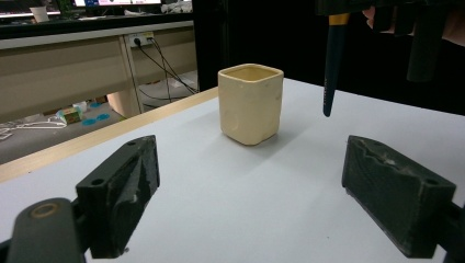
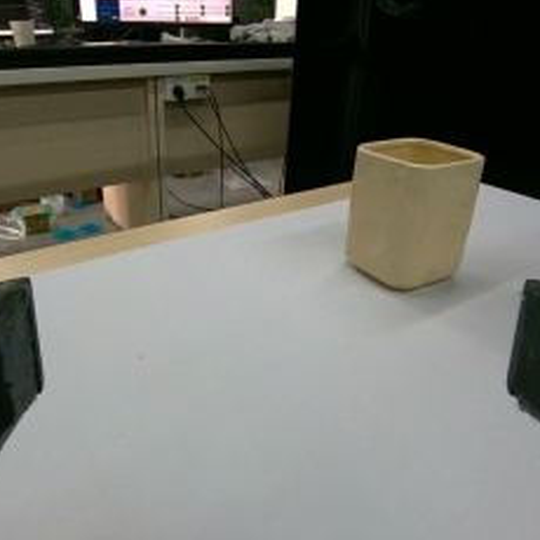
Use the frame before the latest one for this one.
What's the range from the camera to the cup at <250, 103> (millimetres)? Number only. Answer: 342
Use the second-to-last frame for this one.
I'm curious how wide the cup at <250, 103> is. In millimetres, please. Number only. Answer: 97
